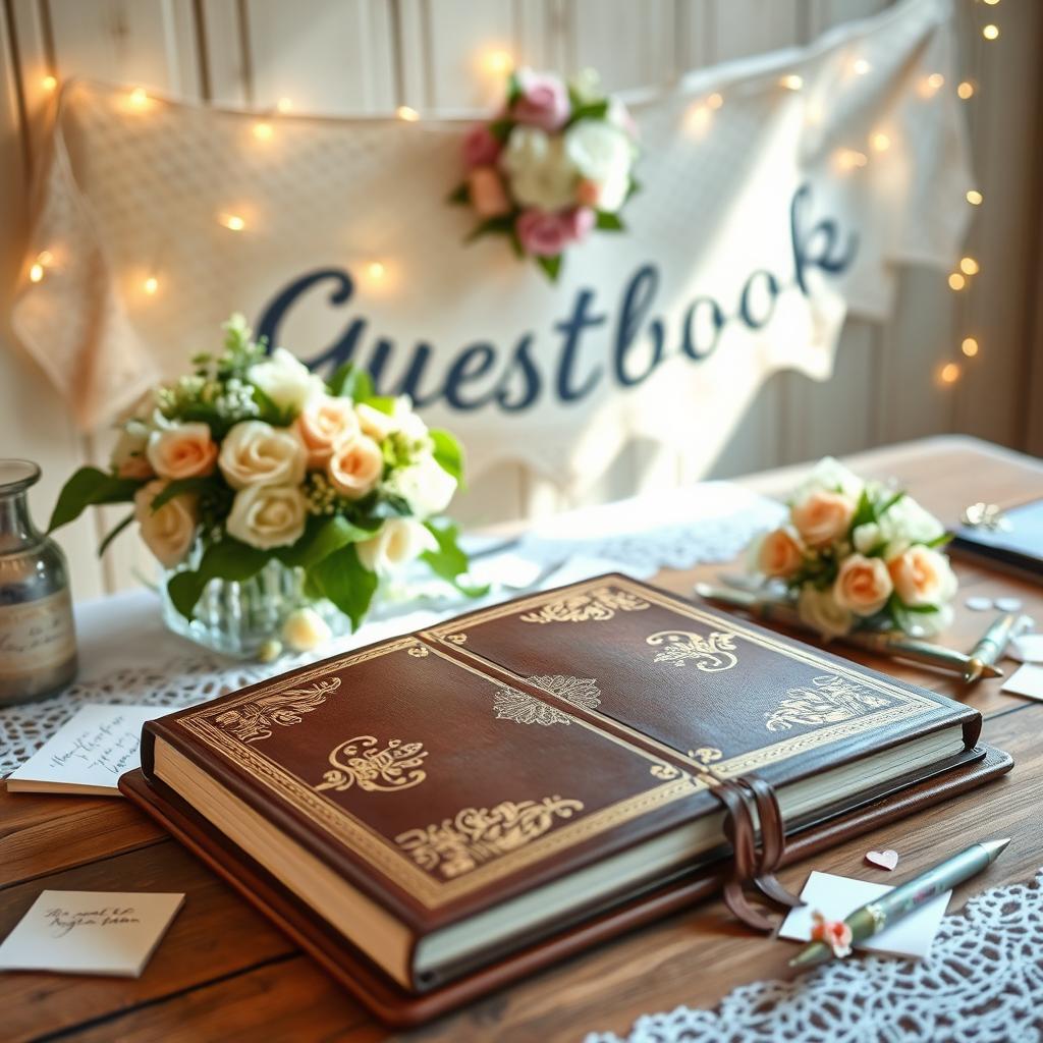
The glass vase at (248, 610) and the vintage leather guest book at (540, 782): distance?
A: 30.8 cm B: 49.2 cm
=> A
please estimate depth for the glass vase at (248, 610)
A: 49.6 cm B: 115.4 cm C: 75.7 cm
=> B
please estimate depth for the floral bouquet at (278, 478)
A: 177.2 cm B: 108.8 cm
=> B
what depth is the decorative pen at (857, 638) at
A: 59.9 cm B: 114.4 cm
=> B
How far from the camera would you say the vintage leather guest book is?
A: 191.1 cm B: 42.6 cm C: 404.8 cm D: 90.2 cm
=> D
